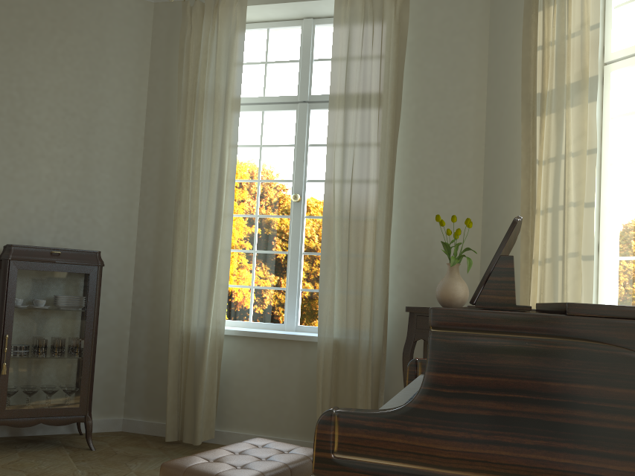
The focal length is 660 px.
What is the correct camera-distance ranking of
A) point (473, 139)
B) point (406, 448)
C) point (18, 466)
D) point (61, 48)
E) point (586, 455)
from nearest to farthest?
point (586, 455) → point (406, 448) → point (18, 466) → point (473, 139) → point (61, 48)

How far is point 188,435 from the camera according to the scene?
478 cm

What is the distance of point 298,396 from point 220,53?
264cm

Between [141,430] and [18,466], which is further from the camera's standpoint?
[141,430]

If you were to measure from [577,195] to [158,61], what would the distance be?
11.3 feet

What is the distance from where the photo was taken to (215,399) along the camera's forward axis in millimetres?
4792

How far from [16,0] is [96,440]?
3.34 meters

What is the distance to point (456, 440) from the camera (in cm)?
141

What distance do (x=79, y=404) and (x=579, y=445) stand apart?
391 centimetres

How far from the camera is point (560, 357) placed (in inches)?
53.9

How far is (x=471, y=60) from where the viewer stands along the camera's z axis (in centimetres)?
470

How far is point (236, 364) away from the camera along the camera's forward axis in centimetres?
497

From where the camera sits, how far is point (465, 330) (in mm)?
1428

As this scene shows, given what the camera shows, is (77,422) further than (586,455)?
Yes

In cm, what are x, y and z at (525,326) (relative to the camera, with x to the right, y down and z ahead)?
(44, 19, 139)

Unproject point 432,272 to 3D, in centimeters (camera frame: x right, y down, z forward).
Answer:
(81, 24, 463)

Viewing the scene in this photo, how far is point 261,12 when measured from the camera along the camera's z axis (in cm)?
533

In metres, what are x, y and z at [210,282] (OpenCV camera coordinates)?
(-0.78, 0.33, 4.79)

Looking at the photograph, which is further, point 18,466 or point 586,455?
point 18,466

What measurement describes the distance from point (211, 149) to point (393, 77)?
1.46 metres

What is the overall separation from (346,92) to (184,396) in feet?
8.35

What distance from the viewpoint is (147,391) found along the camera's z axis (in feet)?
16.9

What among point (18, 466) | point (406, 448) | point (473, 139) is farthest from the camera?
point (473, 139)
